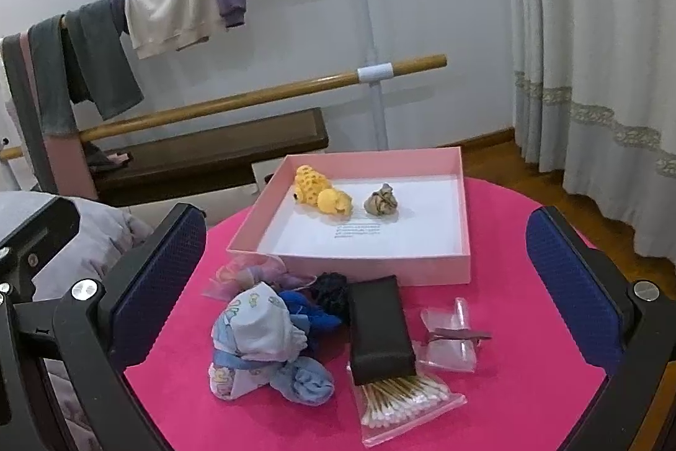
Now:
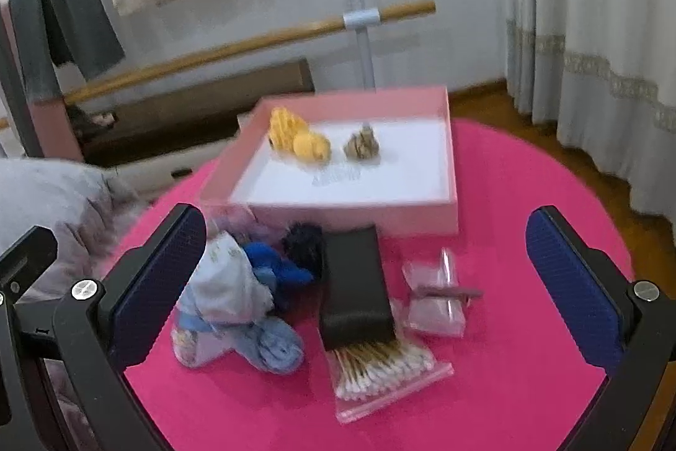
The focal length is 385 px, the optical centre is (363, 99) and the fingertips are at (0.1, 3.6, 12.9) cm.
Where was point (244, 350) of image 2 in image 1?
[279, 384]
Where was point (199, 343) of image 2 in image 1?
[235, 379]
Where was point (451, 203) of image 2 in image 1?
[464, 256]
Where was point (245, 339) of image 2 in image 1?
[280, 375]
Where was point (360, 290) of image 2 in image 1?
[384, 333]
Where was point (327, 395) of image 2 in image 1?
[354, 425]
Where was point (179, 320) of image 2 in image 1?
[216, 357]
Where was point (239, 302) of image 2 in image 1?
[278, 343]
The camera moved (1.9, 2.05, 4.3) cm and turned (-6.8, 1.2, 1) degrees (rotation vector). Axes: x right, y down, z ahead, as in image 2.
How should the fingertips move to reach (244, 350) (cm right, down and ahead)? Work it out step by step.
In image 1: (279, 384)
Lens distortion: too large to triangulate
Depth by eye ≈ 24.7 cm
Right of the camera ≈ -9.4 cm
Down from the camera ≈ 19.9 cm
From the fingertips = (right, down, depth) - fingertips = (-9.4, 19.9, 24.7) - (0.1, 3.6, 12.9) = (-9.5, 16.3, 11.8) cm
Between the fingers? no
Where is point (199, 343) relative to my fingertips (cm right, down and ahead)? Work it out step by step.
In image 1: (235, 379)
Lens distortion: too large to triangulate
Depth by eye ≈ 25.5 cm
Right of the camera ≈ -13.9 cm
Down from the camera ≈ 20.7 cm
From the fingertips = (right, down, depth) - fingertips = (-13.9, 20.7, 25.5) - (0.1, 3.6, 12.9) = (-14.0, 17.1, 12.6) cm
Between the fingers? no
